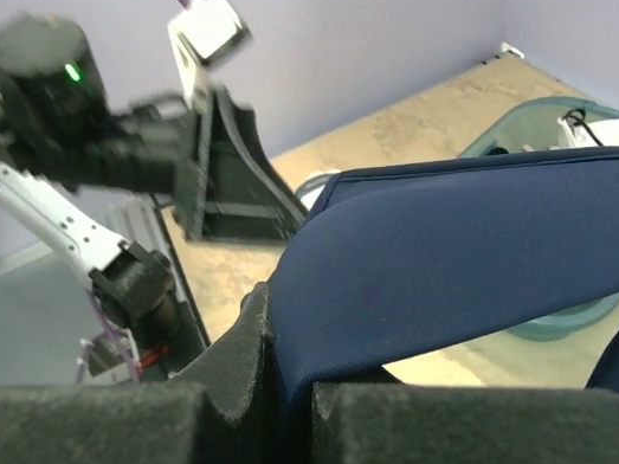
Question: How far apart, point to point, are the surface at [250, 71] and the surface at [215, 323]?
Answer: The distance is about 0.407 m.

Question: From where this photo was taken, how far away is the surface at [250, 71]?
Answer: About 0.826 m from the camera.

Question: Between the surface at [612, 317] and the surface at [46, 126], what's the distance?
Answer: The distance is about 0.594 m.

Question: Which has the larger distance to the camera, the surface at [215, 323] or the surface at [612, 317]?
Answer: The surface at [215, 323] lies farther out.

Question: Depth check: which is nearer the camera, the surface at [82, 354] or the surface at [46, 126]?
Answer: Should be the surface at [46, 126].

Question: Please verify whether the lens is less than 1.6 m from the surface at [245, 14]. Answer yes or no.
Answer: Yes.

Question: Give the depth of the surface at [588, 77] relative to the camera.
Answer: Around 0.863 m.

